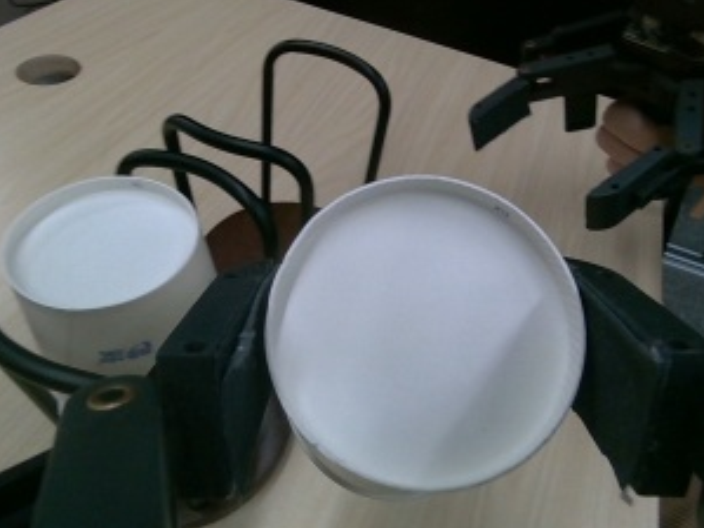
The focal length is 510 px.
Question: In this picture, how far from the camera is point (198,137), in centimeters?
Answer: 19.5 cm.

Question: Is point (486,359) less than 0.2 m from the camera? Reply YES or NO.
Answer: YES.

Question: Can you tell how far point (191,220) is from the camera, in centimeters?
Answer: 15.8 cm.

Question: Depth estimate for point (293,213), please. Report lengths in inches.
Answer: 13.3 in.

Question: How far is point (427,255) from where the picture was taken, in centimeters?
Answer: 8.6 cm.

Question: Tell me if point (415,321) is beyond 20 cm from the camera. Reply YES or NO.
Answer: NO.

